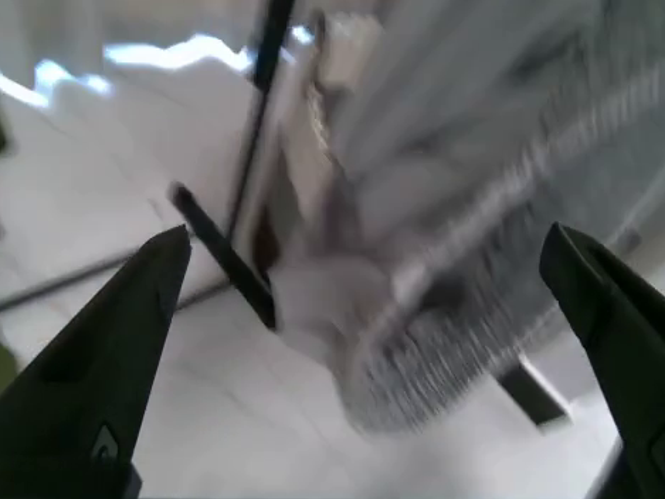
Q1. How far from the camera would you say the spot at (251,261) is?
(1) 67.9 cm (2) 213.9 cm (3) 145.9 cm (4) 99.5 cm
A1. (4)

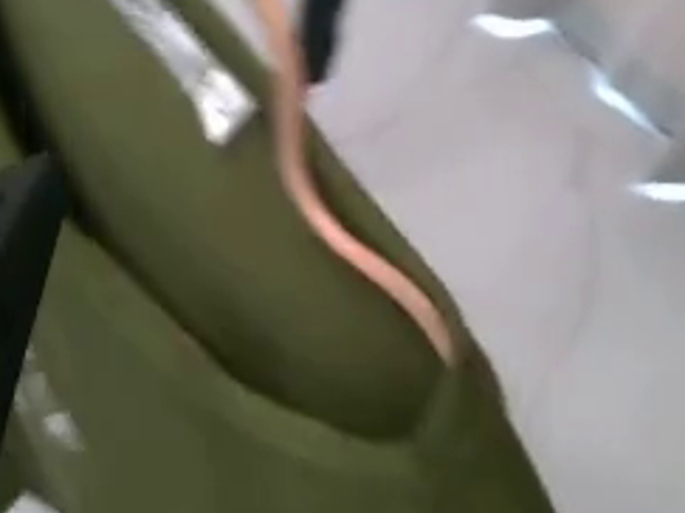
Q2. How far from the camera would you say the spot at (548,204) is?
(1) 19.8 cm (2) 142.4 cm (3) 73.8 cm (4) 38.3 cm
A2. (2)

